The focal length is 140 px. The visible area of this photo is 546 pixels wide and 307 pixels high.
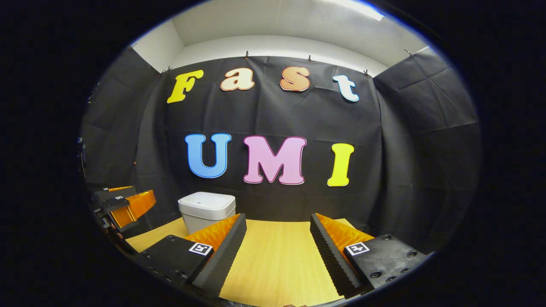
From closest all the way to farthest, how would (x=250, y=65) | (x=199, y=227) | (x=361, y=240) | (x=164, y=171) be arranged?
(x=361, y=240)
(x=199, y=227)
(x=164, y=171)
(x=250, y=65)

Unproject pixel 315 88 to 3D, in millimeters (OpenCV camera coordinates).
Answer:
(271, -505, 758)

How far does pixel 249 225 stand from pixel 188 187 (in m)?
0.469

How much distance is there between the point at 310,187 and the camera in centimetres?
78.2

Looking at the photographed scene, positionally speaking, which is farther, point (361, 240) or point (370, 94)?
point (370, 94)

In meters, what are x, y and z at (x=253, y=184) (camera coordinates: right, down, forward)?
(-0.124, 0.181, 0.777)

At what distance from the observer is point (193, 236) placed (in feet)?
0.265

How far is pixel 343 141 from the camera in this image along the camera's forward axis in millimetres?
773

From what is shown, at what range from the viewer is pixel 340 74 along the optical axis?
2.564 feet

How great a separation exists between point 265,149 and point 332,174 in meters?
0.440

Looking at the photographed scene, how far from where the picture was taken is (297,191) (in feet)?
2.570

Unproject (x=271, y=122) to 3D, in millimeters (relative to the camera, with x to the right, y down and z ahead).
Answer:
(-18, -223, 746)

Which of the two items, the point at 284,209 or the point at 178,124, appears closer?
the point at 178,124

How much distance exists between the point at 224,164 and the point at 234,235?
0.712 m

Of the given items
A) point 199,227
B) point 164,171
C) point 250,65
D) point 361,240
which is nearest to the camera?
point 361,240

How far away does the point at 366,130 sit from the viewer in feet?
2.556

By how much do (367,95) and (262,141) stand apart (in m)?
0.916

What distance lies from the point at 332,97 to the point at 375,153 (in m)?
0.543

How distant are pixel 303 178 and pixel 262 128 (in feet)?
1.319

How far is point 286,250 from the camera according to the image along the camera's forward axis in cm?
51.2

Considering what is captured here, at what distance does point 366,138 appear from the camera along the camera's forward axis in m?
0.780

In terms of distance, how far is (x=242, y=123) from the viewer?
2.455 feet
